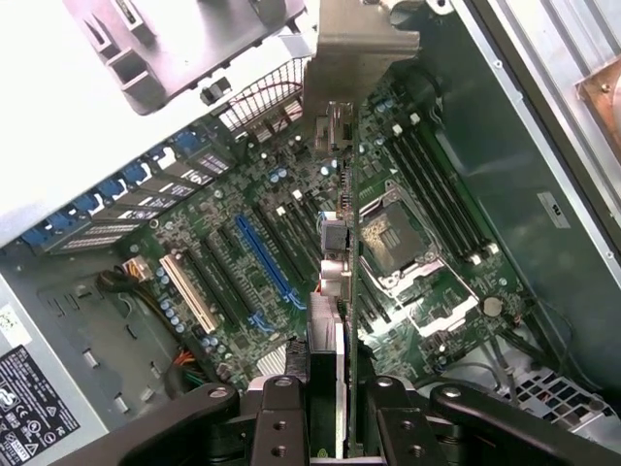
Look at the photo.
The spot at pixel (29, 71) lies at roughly 15 inches from the camera.
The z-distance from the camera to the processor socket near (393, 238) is 15 inches.
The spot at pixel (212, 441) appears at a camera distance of 4 inches.
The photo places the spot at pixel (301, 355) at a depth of 5 inches.
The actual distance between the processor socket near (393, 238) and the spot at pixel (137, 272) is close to 10 inches.
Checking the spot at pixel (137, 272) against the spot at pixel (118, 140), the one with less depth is the spot at pixel (118, 140).
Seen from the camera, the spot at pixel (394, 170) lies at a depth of 15 inches.
